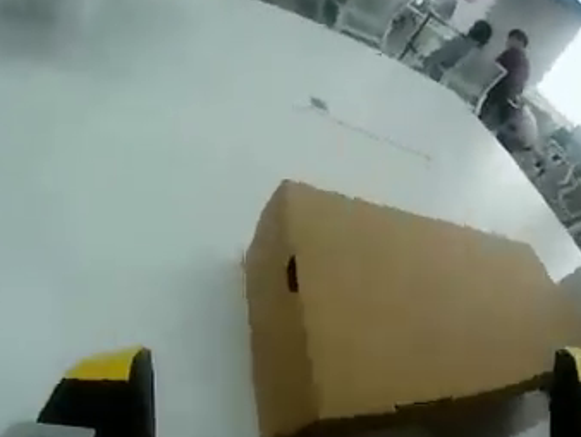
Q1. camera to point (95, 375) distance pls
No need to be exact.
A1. 9 cm

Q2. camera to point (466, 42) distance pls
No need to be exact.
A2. 262 cm

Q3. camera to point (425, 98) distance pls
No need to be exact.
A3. 91 cm

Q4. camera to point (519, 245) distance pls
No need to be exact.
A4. 33 cm

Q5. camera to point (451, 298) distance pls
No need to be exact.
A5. 23 cm

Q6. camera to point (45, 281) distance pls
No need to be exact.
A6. 21 cm

